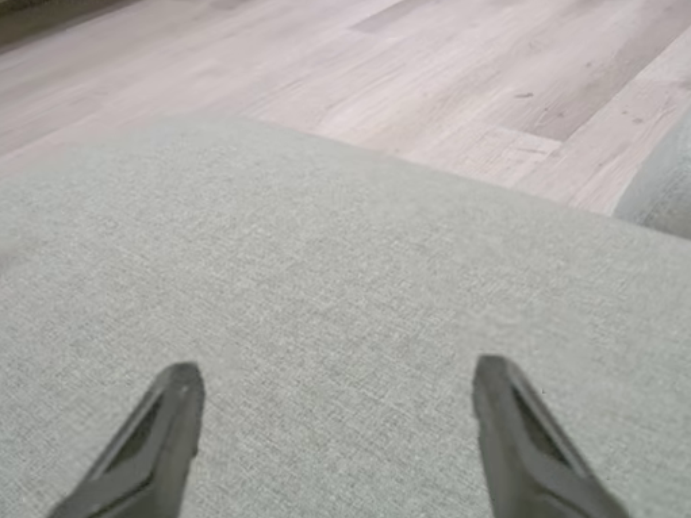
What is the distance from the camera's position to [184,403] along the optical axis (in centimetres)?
9.6

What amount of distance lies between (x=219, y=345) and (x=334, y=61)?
4.590ft

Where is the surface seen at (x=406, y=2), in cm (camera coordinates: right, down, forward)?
(16.4, -69.4, 189.9)

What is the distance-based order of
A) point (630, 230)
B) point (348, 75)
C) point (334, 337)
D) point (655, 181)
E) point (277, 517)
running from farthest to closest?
point (348, 75) > point (655, 181) > point (630, 230) > point (334, 337) > point (277, 517)

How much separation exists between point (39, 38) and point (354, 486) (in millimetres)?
2055

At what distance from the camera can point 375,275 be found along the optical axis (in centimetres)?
31.3

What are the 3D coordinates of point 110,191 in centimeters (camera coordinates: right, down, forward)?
(-14.7, -4.2, 41.7)

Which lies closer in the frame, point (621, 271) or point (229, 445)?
point (229, 445)

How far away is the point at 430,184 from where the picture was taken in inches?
16.09

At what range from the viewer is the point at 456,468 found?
21.6cm

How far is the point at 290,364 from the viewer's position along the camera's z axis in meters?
0.264

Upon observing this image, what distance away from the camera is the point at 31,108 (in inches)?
60.69

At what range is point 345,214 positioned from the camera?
1.204 ft

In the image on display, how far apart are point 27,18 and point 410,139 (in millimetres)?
1484

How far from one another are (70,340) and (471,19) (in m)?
1.624

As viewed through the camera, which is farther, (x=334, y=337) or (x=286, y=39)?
(x=286, y=39)

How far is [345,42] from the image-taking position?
1.684 meters

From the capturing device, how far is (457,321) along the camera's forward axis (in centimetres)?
28.0

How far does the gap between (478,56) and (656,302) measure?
134.3cm

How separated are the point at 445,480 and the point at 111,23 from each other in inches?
80.64

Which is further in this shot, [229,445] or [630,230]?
[630,230]

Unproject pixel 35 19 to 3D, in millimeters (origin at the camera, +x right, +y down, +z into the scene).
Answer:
(-950, -730, 2088)

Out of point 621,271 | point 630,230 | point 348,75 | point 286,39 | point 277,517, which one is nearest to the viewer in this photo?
point 277,517
